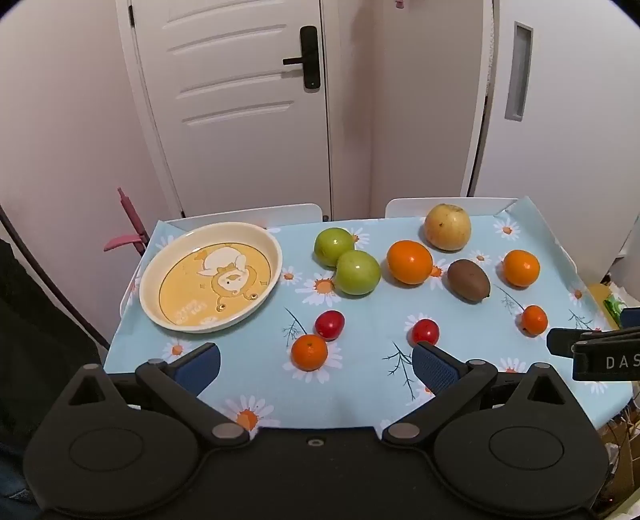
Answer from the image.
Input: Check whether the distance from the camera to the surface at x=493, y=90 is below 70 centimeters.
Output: Yes
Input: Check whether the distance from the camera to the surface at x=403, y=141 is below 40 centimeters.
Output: No
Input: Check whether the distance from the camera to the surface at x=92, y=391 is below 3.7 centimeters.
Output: No
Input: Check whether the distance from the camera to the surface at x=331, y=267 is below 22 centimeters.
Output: No
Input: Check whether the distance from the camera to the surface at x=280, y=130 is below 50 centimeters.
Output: No
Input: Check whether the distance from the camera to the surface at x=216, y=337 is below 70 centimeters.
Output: Yes
